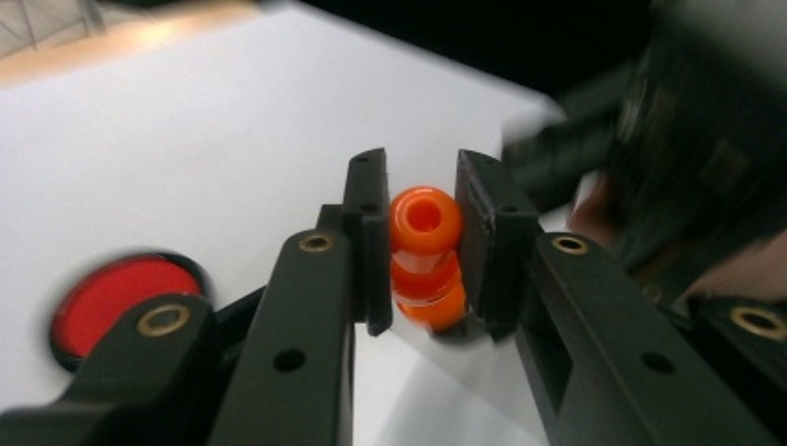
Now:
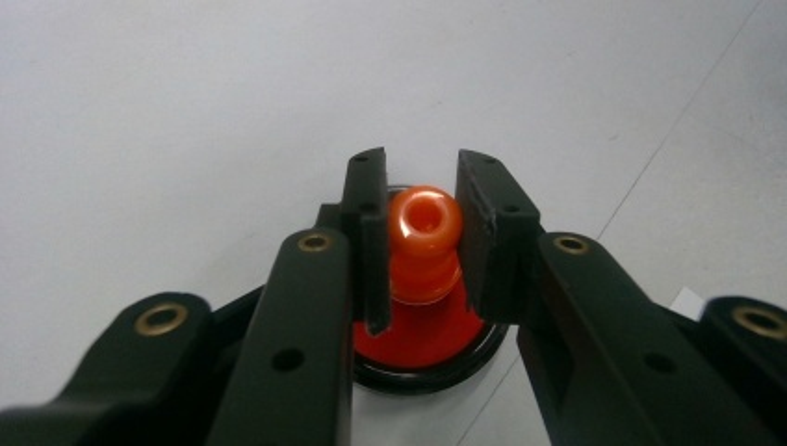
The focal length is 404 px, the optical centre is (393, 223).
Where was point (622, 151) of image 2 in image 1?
hidden
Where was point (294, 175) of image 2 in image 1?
[75, 253]
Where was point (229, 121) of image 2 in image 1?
[31, 221]
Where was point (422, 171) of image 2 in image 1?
[177, 245]
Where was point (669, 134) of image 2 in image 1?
hidden
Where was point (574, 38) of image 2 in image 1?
[317, 153]
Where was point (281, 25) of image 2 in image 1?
[94, 154]
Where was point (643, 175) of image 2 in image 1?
hidden
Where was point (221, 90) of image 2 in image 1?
[31, 200]
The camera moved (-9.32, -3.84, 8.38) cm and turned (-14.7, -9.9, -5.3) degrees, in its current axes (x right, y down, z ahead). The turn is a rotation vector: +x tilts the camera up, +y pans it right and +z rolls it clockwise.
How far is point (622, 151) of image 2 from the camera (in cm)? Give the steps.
Same point in image 1: hidden, so can't triangulate
Estimated depth ≈ 17.5 cm
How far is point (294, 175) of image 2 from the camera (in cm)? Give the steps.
Same point in image 1: (75, 253)
Lens distortion: small
Without the rotation = (75, 253) rotated by (14.7, 9.9, 5.3) degrees = (173, 127)
Disparity in x = 173 − 294 = -121 px
Pixels from centre = 173 − 393 = -220 px
Depth = (focal length × move right − pixels from centre × move ahead) ÷ disparity = (404 × (-9.32) − (-220) × 8.38) ÷ (-121) = (-3765.28 − (-1843.6)) ÷ (-121) = -1921.68 ÷ (-121) = 15.9 cm
